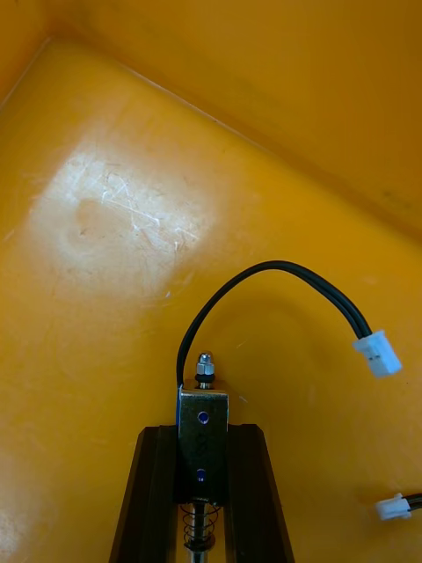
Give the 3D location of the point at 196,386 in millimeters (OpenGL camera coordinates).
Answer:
(-2, -33, -100)

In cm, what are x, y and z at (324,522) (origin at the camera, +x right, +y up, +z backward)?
(3.8, -7.7, -10.5)

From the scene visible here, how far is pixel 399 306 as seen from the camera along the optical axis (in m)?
0.112

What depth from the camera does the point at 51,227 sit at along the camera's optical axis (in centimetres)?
11.3

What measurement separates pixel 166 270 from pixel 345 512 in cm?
9.4

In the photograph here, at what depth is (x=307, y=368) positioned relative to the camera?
0.110 meters

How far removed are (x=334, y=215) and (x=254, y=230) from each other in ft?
0.090

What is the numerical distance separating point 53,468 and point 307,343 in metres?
0.089

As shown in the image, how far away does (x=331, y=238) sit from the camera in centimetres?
11.4

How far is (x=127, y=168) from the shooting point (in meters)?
0.116

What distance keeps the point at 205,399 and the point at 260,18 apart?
9.5cm

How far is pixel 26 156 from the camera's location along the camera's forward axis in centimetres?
11.6

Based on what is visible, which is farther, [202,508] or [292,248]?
[292,248]

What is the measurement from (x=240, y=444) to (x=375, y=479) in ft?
0.166

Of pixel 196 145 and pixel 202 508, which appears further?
pixel 196 145

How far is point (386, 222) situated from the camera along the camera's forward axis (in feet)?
0.374

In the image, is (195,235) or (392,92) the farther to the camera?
(195,235)

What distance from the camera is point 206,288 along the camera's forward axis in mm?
112

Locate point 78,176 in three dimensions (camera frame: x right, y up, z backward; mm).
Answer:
(-41, 32, -115)

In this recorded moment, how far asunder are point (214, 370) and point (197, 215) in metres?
0.050

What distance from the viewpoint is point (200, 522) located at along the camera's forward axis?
0.299ft
